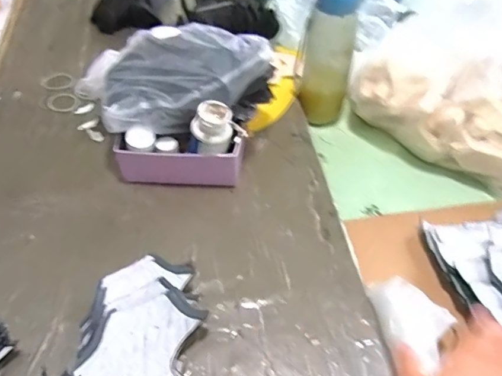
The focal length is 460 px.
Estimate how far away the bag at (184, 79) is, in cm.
62.7
